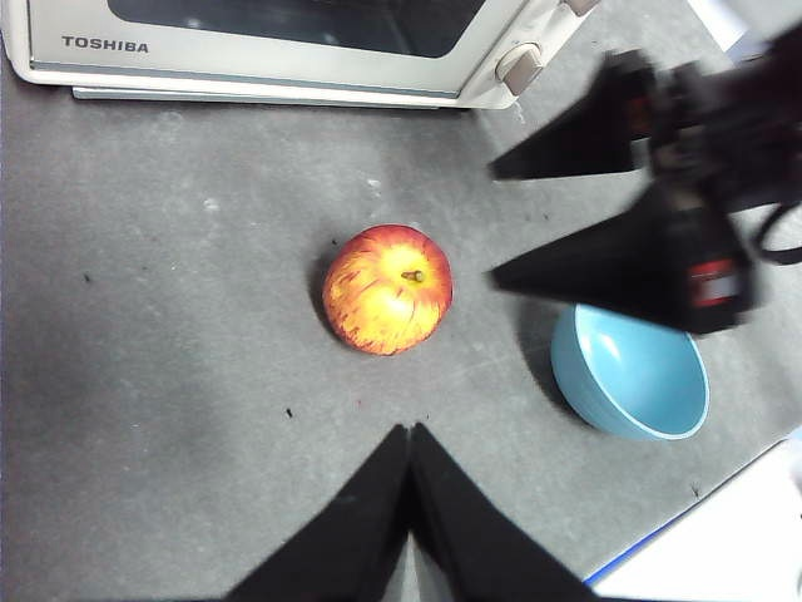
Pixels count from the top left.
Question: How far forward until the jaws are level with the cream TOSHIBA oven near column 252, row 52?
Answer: 26.7 cm

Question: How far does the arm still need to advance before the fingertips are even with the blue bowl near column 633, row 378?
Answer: 29.1 cm

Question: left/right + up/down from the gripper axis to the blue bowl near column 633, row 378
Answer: 17.3 cm right; 14.0 cm down

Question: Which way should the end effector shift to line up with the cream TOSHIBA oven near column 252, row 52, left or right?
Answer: left

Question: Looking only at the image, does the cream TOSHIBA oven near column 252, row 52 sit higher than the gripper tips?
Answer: yes

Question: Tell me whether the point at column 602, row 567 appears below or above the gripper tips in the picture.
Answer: below

